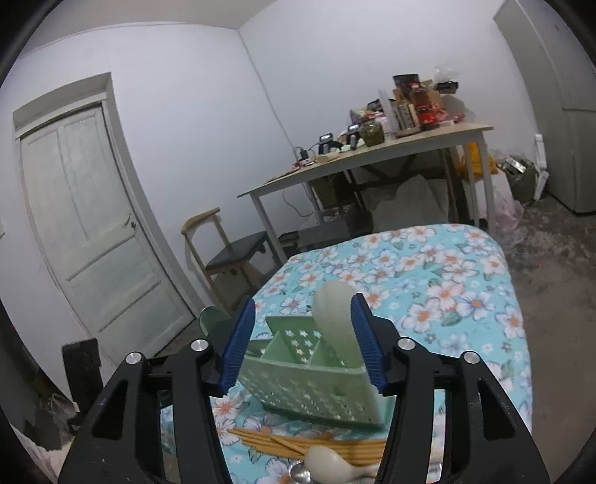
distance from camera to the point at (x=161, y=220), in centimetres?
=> I'd say 124.7 centimetres.
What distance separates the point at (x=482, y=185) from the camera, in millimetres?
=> It's about 1125 millimetres away.
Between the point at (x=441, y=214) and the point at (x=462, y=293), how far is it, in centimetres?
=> Somewhere around 109.4 centimetres.
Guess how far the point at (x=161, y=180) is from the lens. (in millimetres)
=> Somewhere near 1253 millimetres.
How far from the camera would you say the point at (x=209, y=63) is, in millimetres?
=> Roughly 1530 millimetres from the viewpoint.
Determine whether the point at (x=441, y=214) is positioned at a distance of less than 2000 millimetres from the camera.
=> yes
